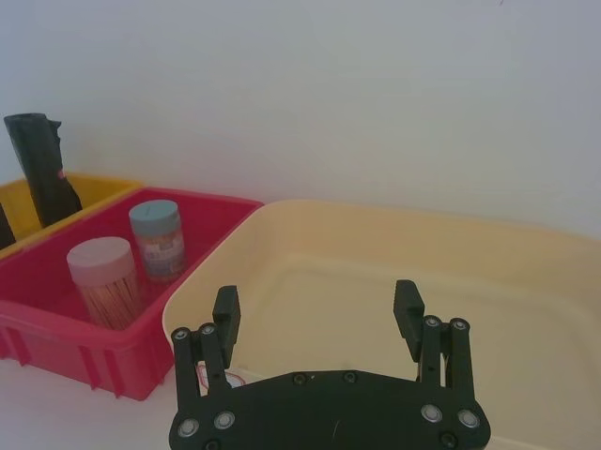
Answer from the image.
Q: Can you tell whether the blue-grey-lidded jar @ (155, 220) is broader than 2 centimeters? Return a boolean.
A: true
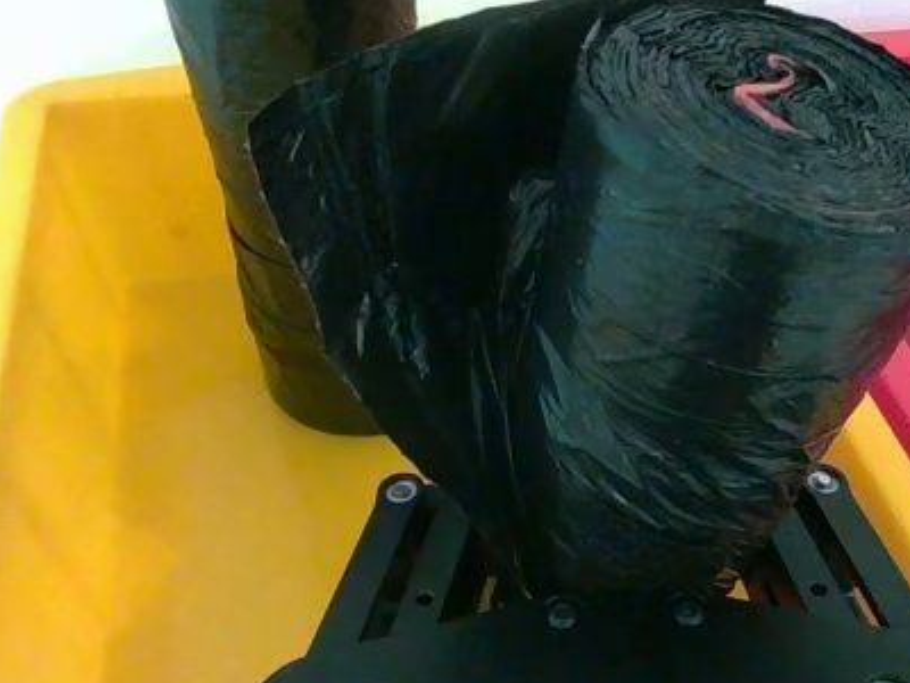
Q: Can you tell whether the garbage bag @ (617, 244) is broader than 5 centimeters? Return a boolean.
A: true
